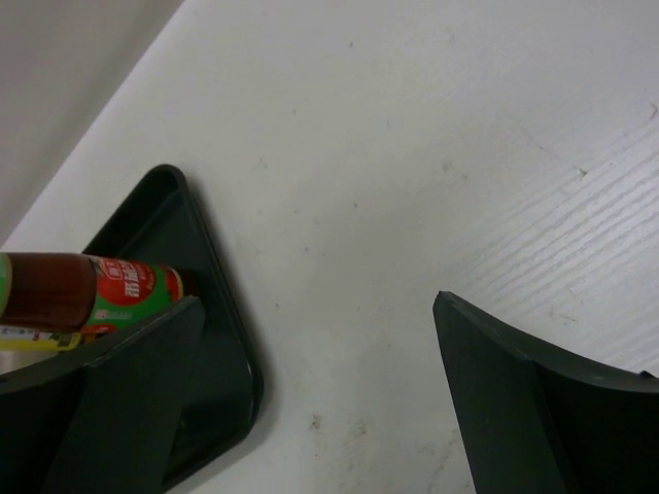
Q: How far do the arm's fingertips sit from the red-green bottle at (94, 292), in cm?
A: My estimate: 18 cm.
